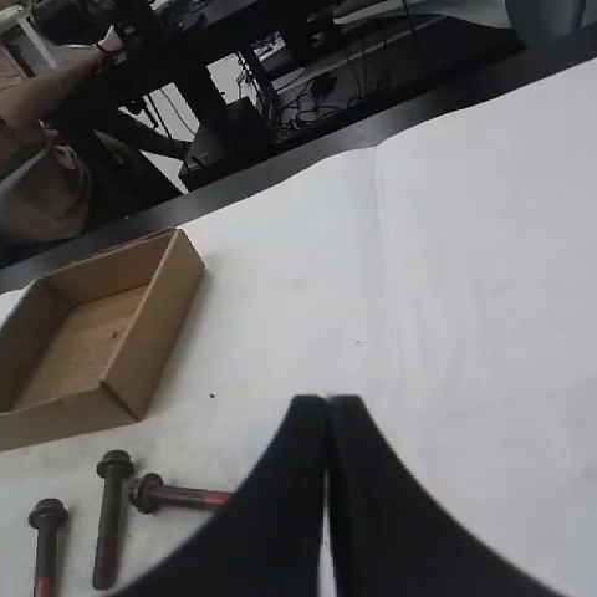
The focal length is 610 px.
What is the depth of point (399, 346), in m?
0.34
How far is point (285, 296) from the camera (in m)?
0.42
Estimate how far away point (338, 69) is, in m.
2.99
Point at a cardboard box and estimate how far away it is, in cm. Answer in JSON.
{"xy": [74, 361], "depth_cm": 46.9}
